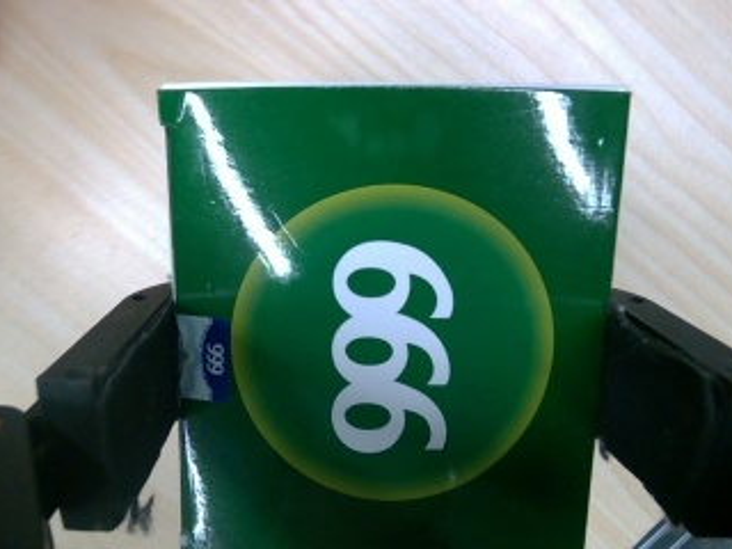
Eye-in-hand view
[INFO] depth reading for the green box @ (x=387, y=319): 0.086 meters
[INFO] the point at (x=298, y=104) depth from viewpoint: 0.080 meters
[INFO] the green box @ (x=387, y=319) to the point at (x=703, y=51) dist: 0.187 meters
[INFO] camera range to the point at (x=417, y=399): 0.088 meters
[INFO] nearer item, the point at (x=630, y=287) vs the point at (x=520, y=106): the point at (x=520, y=106)
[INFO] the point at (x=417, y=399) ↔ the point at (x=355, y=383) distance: 0.011 meters
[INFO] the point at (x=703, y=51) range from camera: 0.193 meters
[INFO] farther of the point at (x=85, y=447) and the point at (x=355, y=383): the point at (x=355, y=383)
